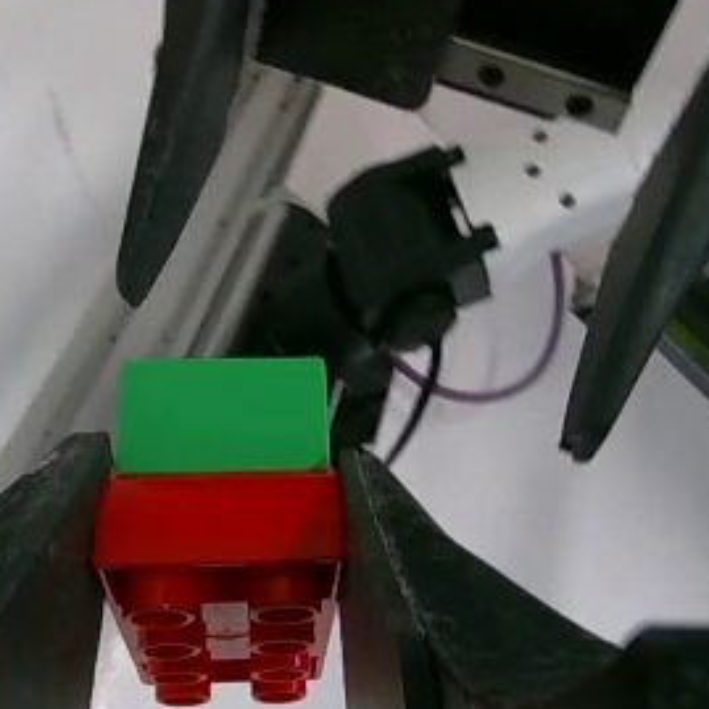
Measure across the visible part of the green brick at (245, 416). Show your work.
Physical span: about 3.0 cm
Endpoints: (119, 416), (325, 416)
Span in pixels = 325 - 119 = 206 px
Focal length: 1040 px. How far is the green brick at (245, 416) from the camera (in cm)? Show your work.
Depth = focal length * physical span / span in pixels = 1040 * 3.0 / 206 = 15.1 cm
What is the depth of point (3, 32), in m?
0.585
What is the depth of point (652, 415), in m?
0.884
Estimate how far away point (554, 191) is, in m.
0.493
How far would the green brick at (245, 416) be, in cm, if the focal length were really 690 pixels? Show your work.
Depth = focal length * physical span / span in pixels = 690 * 3.0 / 206 = 10.0 cm
